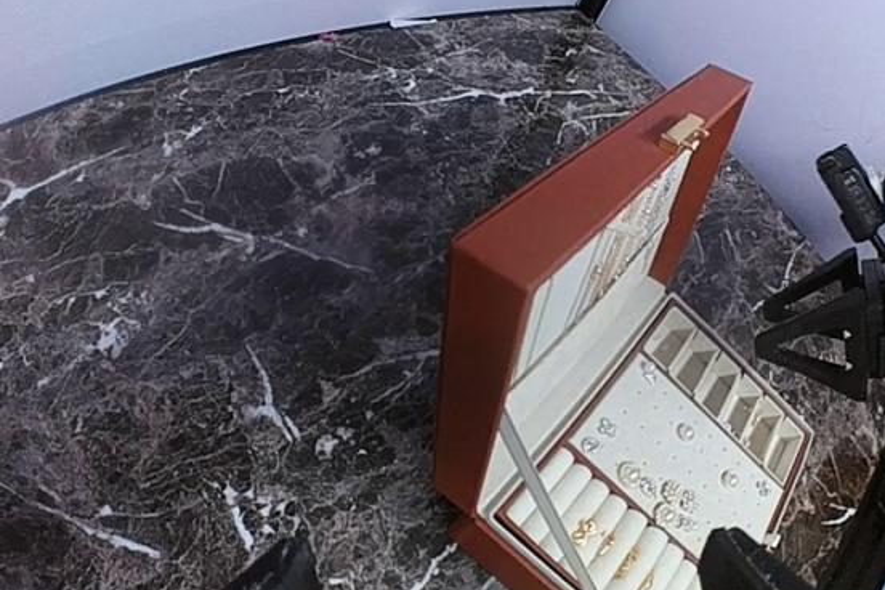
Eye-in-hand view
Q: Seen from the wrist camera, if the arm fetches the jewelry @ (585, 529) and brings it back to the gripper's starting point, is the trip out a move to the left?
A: No.
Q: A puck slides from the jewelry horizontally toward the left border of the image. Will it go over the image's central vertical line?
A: Yes.
